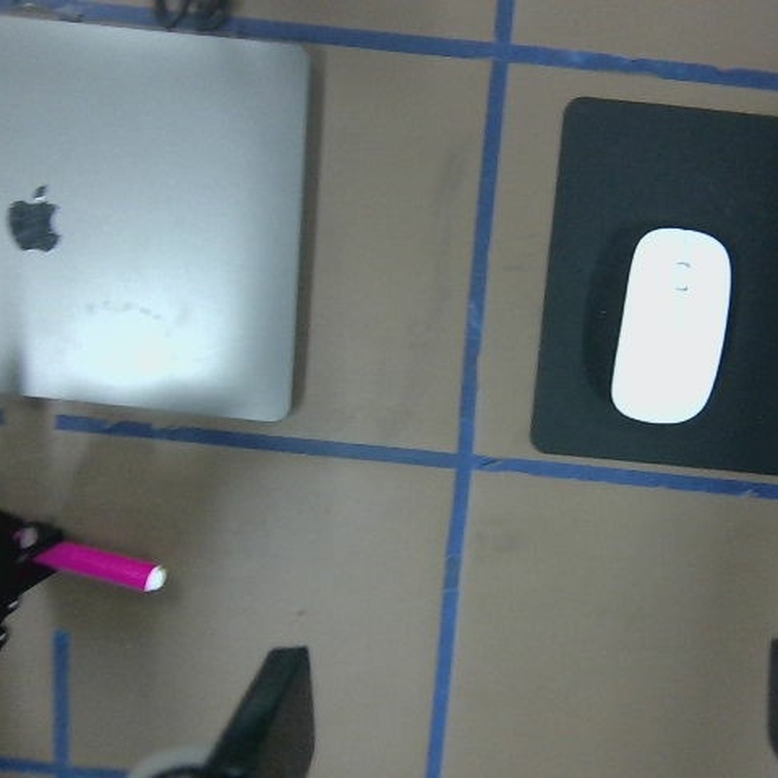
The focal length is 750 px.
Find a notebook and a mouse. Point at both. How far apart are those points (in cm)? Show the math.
Notebook: pixel (132, 177), depth: about 42.8 cm
Mouse: pixel (679, 276), depth: about 42.0 cm
Gap in the image plane: about 31.7 cm
Depth gap = 42.8 - 42.0 = 0.8 cm
Total distance = sqrt(gap in the image plane^2 + depth gap^2) = sqrt(31.7^2 + 0.8^2) = 31.7 cm
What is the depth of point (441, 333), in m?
0.448
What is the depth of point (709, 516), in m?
0.467
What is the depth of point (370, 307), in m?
0.445
